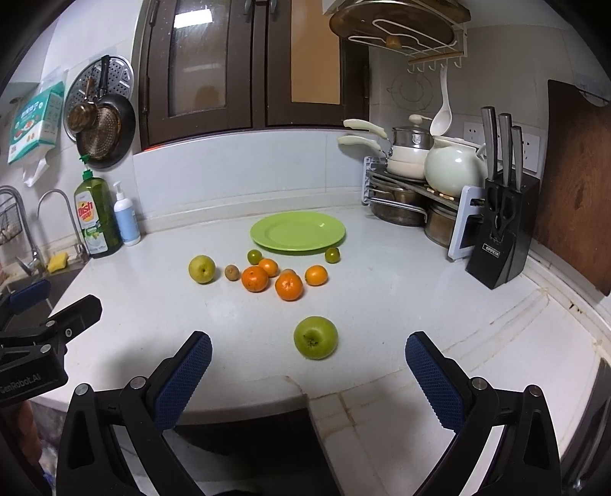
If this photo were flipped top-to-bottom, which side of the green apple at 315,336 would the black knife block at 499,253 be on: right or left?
right
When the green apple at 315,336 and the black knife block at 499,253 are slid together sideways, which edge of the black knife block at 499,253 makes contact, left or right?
left
